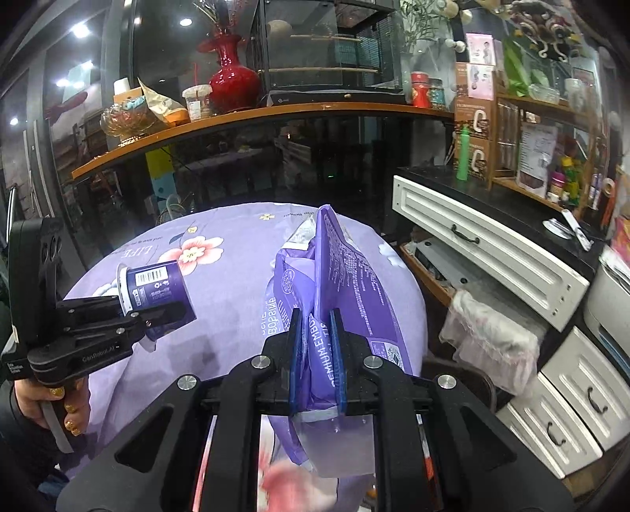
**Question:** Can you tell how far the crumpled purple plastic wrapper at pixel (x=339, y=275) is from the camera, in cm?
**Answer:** roughly 13.6 centimetres

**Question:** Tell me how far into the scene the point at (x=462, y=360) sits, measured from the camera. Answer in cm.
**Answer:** roughly 62.3 centimetres

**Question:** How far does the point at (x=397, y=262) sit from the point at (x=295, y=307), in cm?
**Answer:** roughly 30.2 centimetres

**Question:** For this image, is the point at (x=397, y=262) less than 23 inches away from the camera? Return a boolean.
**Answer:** true

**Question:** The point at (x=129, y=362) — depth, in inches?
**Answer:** roughly 9.2 inches

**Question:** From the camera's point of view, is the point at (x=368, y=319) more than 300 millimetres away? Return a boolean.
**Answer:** false

